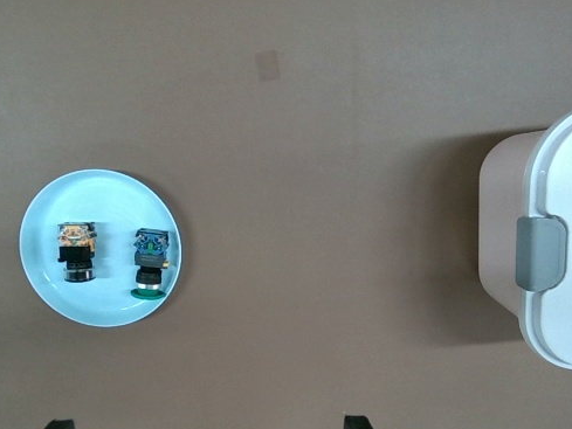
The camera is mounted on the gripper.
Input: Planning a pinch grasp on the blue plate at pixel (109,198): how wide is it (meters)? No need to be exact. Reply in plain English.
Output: The true width of the blue plate at pixel (109,198) is 0.18 m.
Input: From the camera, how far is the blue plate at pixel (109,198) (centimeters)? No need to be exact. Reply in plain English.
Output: Seen from the camera, the blue plate at pixel (109,198) lies at a depth of 52 cm.
